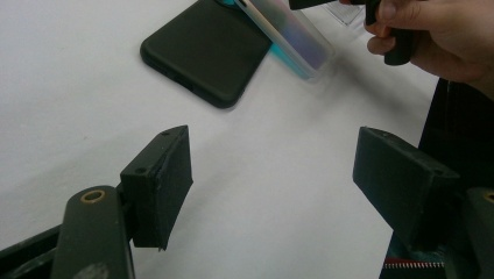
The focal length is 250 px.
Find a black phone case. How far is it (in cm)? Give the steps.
Location: (207, 48)
Edges: (169, 22), (252, 73)
Apparent size = √((252 - 169)² + (73 - 22)²) = 97 px
Real size ≈ 7.5 cm
Distance = focal length × real size / apparent size = 250 × 7.5 / 97 = 19.3 cm
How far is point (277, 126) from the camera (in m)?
0.199
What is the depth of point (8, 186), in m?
0.112
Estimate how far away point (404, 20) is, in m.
0.206
